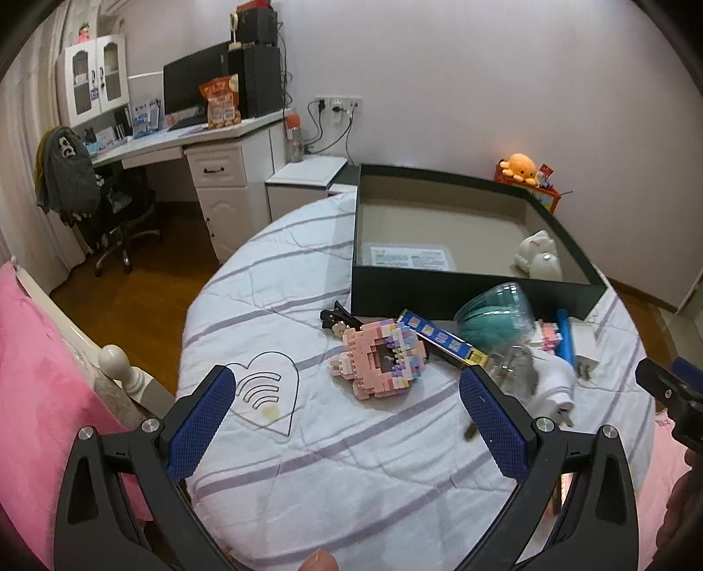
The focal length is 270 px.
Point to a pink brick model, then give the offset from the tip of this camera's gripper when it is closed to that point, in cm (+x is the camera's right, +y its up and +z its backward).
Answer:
(380, 358), offset (2.4, -1.1, -4.5)

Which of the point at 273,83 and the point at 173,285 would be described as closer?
the point at 273,83

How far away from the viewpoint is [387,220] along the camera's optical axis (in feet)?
1.136

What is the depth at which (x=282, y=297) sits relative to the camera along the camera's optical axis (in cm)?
24.3

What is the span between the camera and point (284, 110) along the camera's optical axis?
1.134 m

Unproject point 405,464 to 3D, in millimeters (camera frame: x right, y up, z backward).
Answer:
(38, -110, -142)

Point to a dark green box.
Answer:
[466, 290]

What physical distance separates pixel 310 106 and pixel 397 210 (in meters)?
1.203

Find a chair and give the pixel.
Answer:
(110, 211)

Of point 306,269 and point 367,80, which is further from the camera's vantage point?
point 367,80

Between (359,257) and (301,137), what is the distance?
1.299 metres

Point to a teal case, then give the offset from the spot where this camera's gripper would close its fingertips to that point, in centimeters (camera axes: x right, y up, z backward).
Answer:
(494, 314), offset (11.4, 1.6, -5.1)

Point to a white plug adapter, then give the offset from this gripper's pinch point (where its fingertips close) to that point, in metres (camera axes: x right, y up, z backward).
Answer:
(554, 384), offset (0.140, -0.029, -0.002)

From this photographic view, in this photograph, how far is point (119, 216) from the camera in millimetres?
1193

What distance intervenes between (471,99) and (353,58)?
0.604m

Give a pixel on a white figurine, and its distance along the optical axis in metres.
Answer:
(538, 259), 0.243 metres

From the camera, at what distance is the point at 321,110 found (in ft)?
3.897

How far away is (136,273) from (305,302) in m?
1.669

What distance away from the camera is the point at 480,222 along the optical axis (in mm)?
360

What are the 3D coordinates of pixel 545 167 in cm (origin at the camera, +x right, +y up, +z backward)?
(107.0, 65.3, -103.7)

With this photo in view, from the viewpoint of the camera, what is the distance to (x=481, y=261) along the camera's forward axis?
29.1 centimetres

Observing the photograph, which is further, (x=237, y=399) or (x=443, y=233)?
(x=443, y=233)

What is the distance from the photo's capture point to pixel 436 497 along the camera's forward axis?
12.4cm
